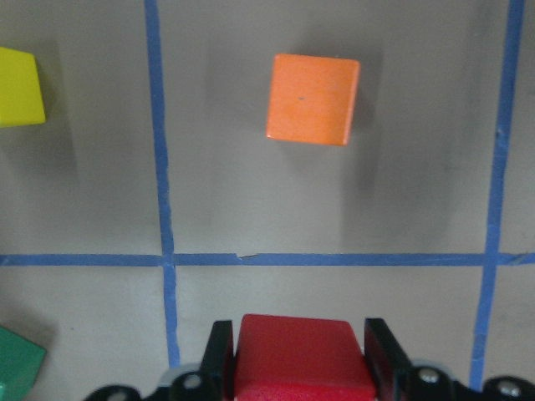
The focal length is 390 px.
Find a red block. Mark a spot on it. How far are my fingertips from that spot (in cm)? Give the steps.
Where the fingertips would meet: at (297, 340), depth ≈ 16.0 cm
Red block: at (292, 358), depth ≈ 14.1 cm
Forward = object depth - fingertip depth = 14.1 - 16.0 = -1.9 cm
Right of the fingertips ≈ -0.3 cm
Down from the fingertips ≈ 0.0 cm
Distance = √(forward² + right² + down²) = √((-1.9)² + (-0.3)² + 0.0²) = 1.9 cm
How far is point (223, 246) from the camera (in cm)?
30.2
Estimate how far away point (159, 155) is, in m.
0.290
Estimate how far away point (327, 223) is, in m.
0.291
